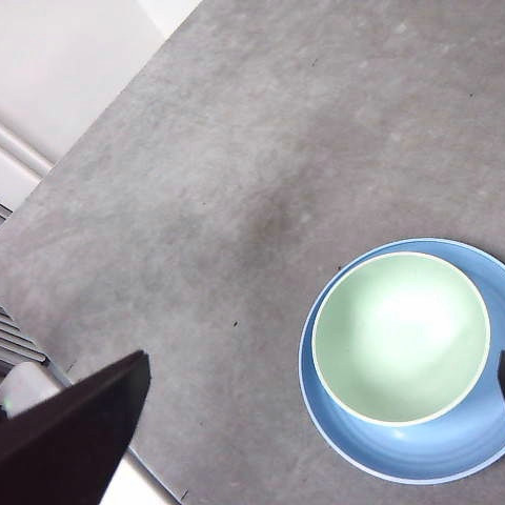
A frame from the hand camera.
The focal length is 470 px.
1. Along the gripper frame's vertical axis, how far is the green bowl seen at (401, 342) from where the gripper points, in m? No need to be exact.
It's 0.15 meters down.
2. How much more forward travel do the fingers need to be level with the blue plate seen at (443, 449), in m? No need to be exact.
0.17 meters in the pointing direction.
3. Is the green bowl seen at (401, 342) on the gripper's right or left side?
It's right for the green bowl seen at (401, 342).
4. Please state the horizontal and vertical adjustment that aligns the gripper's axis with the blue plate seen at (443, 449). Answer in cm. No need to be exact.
Move 9 centimeters right and 19 centimeters down.
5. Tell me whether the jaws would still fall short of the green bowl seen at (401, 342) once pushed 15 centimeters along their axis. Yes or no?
yes
